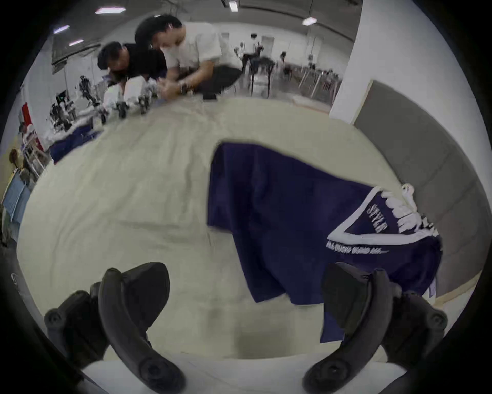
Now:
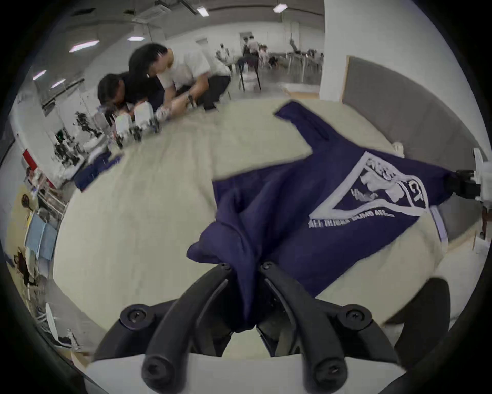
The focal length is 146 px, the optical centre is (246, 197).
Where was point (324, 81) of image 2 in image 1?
[338, 100]
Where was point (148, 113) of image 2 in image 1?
[139, 89]
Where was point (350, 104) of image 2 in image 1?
[363, 130]
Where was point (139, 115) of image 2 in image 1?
[129, 89]
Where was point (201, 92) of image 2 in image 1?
[202, 79]
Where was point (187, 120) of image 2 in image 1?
[179, 106]
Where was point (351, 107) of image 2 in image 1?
[364, 134]
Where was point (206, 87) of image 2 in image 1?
[210, 75]
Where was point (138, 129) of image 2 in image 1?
[125, 105]
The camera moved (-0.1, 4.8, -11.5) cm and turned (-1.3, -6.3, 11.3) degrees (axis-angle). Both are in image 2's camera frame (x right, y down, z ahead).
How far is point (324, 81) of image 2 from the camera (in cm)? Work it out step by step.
In image 1: (338, 100)
Lens distortion: too large to triangulate
Depth ≈ 96.9 cm
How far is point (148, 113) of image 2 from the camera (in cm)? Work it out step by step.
In image 1: (139, 89)
Lens distortion: too large to triangulate
Depth ≈ 58.8 cm
